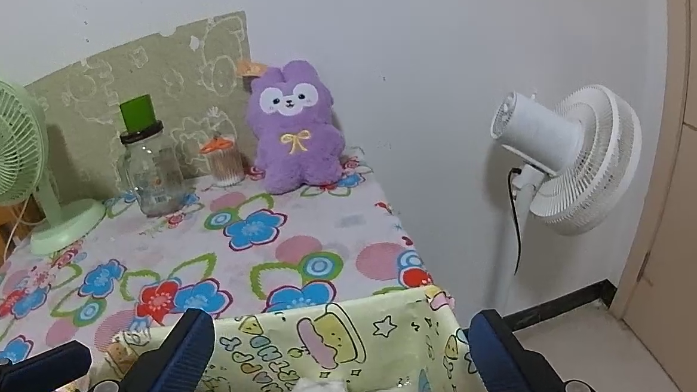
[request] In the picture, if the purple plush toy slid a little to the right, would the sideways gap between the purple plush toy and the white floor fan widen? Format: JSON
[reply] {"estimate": "no"}
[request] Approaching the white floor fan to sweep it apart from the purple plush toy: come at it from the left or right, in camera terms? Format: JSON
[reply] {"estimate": "left"}
